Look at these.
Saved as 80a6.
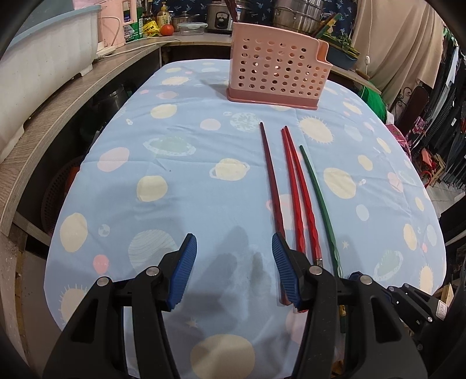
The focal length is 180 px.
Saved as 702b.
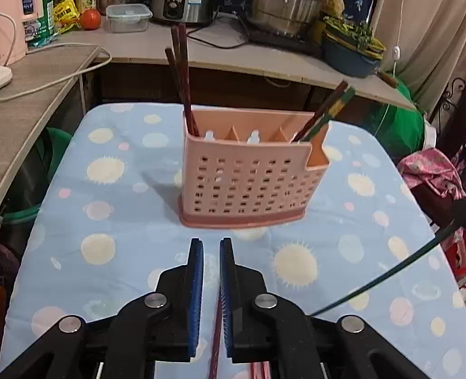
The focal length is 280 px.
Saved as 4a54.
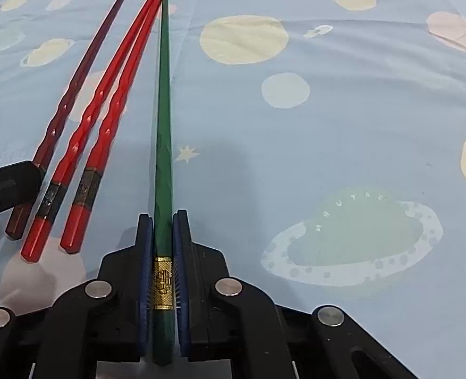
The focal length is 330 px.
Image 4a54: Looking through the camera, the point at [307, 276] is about 0.12 meters away.
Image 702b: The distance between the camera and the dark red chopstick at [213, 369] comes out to 0.25 meters.
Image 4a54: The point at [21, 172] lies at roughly 0.13 meters from the camera.
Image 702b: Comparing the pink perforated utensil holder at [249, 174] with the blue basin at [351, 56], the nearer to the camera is the pink perforated utensil holder.
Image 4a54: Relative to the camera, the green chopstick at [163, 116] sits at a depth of 0.16 meters.
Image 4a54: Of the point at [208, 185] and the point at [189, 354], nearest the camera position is the point at [189, 354].
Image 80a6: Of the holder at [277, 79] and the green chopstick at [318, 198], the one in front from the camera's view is the green chopstick.
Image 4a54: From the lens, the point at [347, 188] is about 0.13 meters away.
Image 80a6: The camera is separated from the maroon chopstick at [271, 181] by 0.20 meters.
